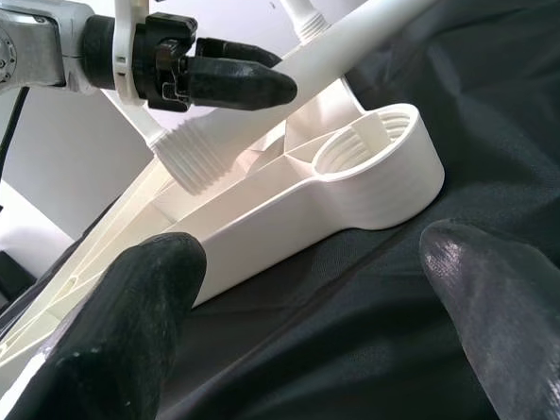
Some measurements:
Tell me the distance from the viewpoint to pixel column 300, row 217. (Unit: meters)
0.198m
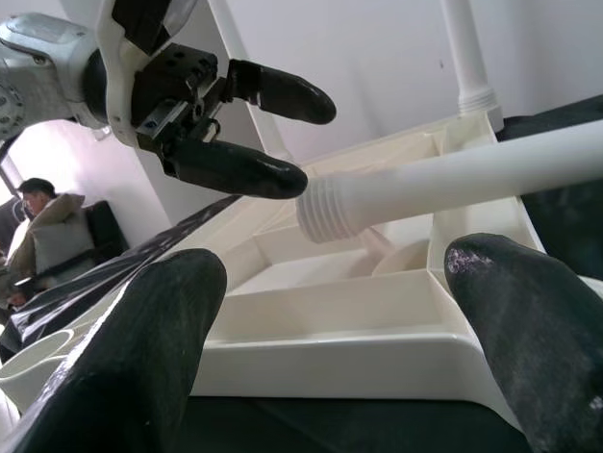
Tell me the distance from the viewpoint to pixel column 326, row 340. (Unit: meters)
0.180m
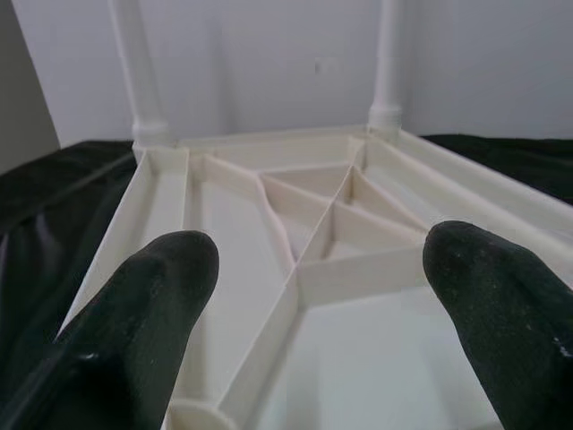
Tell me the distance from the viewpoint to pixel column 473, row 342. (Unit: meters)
0.080m
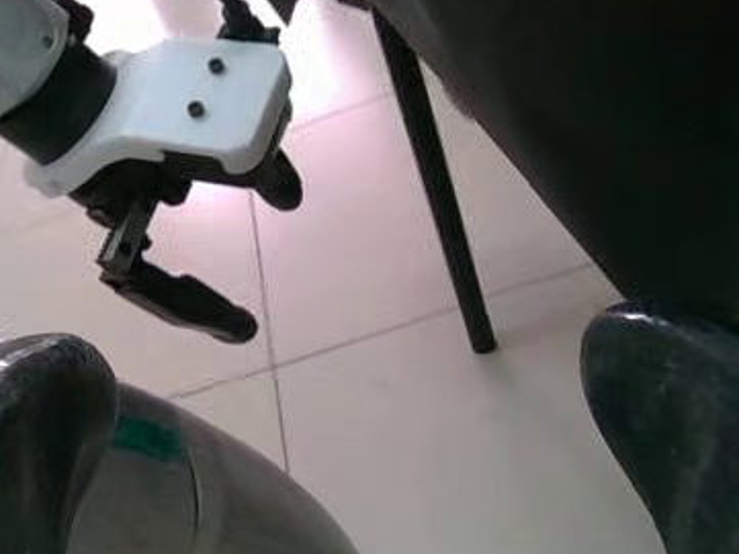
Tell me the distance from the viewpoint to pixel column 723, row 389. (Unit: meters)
0.078m
